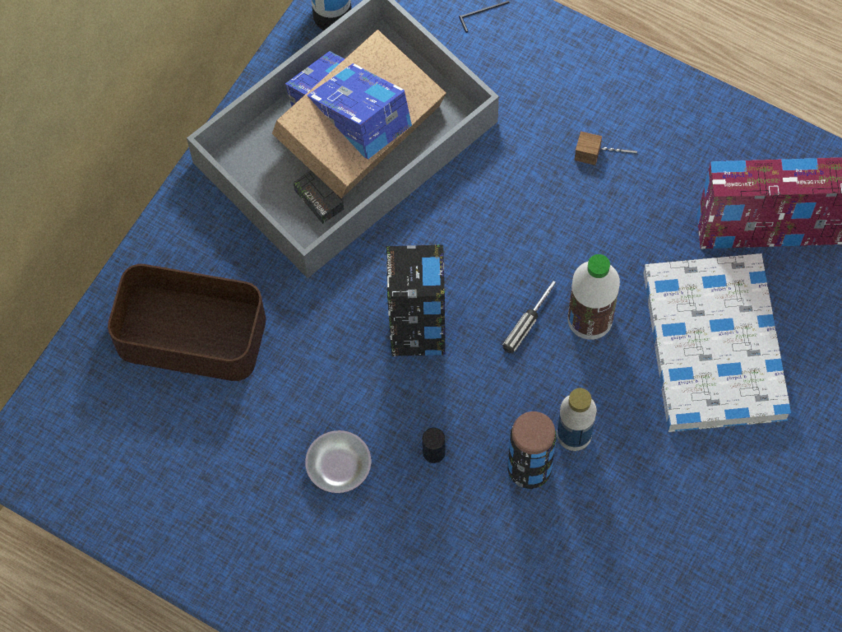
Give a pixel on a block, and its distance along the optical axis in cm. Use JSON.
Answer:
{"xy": [588, 148], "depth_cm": 283.8}

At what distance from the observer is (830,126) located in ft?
11.705

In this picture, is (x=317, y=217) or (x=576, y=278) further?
(x=317, y=217)

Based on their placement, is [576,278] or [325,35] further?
[325,35]

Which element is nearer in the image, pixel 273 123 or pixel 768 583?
pixel 768 583

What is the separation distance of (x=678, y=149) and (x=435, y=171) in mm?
365

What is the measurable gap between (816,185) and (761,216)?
9.4 cm

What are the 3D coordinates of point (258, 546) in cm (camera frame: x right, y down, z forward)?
(-22.2, 31.4, 263.5)

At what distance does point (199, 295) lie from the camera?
2783mm

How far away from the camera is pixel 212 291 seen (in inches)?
108.77

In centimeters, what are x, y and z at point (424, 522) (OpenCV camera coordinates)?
(0.5, 28.4, 264.4)

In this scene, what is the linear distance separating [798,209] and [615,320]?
11.86 inches

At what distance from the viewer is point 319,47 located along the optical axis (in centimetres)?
288.8

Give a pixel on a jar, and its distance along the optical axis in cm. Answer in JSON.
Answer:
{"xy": [531, 449], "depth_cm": 252.4}

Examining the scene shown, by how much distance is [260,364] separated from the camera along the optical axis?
2.742m

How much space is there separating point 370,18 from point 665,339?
26.84 inches

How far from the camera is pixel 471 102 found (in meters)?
2.906

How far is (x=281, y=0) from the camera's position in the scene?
3.344 meters

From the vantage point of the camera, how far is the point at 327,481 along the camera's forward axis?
8.742 ft
